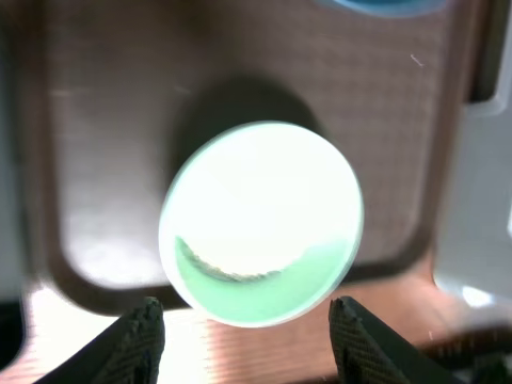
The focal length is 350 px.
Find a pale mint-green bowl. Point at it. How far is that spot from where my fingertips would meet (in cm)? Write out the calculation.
Where the fingertips would meet: at (240, 315), depth: about 9.5 cm
Pale mint-green bowl: at (266, 153), depth: about 22.8 cm
Ahead = object depth - fingertip depth = 22.8 - 9.5 = 13.3 cm
Right of the fingertips: about 1.6 cm
Down from the fingertips: about -6.0 cm
Total distance = sqrt(ahead^2 + right^2 + down^2) = sqrt(13.3^2 + 1.6^2 + (-6.0)^2) = 14.7 cm
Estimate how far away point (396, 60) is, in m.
0.254
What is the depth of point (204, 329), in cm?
24.9
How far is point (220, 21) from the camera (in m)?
0.206
